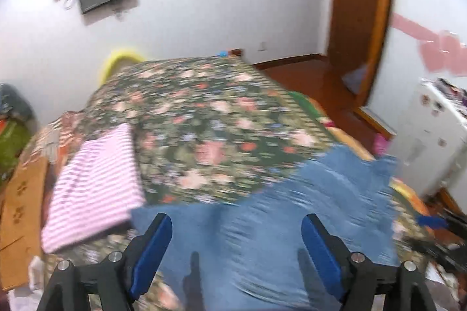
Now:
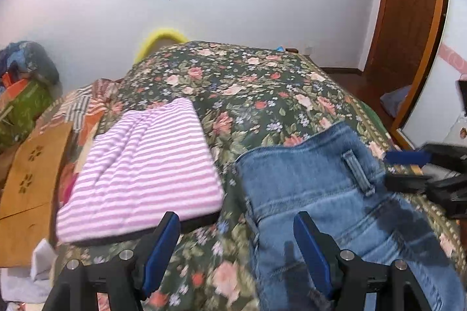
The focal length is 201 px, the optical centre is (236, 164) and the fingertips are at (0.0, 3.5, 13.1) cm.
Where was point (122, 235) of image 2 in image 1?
[81, 241]
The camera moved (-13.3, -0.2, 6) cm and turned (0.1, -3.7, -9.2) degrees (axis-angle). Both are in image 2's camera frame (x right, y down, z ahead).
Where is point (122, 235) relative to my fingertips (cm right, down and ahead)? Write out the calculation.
Same point in image 1: (81, 241)
Lens distortion: too large to triangulate
Depth ≈ 22.9 cm
Right of the camera ≈ -15.6 cm
Down from the camera ≈ 9.7 cm
From the fingertips = (right, down, depth) − fingertips = (-15.6, 9.7, 22.9) − (0.0, 3.5, 13.1) = (-15.6, 6.2, 9.8) cm
Is that point where the fingertips would close? no
